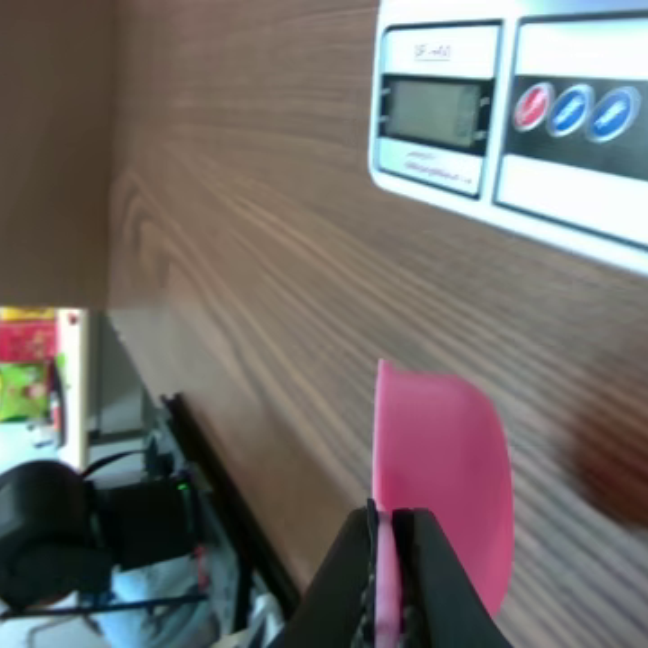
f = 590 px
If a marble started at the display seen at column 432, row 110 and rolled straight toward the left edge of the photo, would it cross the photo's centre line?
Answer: yes
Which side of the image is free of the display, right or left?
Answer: left
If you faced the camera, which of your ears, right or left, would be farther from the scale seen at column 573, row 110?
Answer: right
